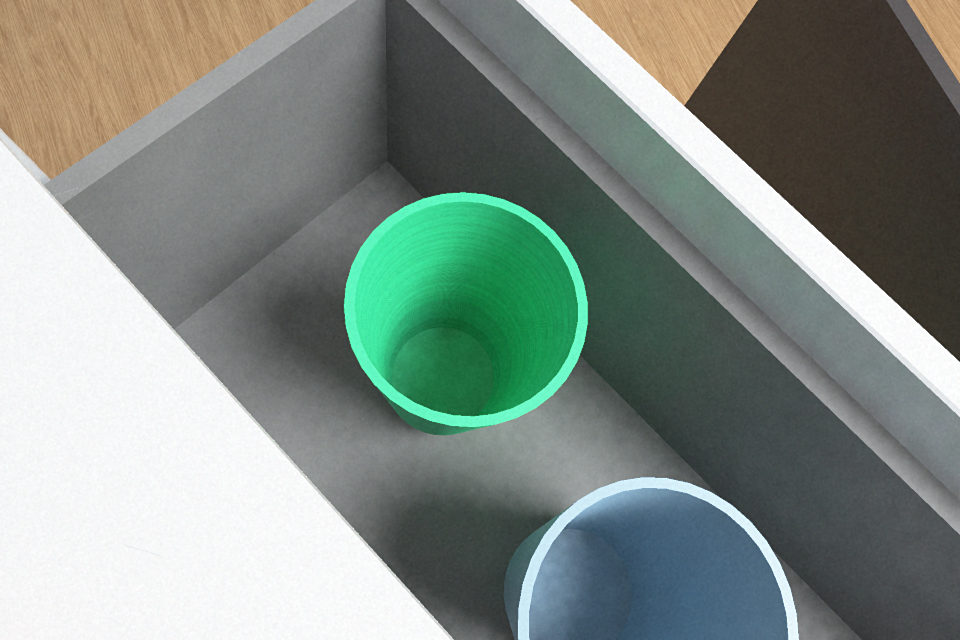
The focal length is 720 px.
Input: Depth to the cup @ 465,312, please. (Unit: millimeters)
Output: Roughly 302mm.
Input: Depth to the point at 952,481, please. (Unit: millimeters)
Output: Roughly 201mm.
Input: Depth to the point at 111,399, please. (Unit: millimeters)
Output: Roughly 144mm.
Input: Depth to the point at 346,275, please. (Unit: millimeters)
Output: Roughly 326mm.
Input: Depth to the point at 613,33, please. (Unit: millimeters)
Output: Roughly 1837mm.
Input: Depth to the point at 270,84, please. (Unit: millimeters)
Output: Roughly 227mm.
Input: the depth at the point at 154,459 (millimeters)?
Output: Roughly 141mm.
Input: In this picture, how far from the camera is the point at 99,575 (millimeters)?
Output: Roughly 135mm.
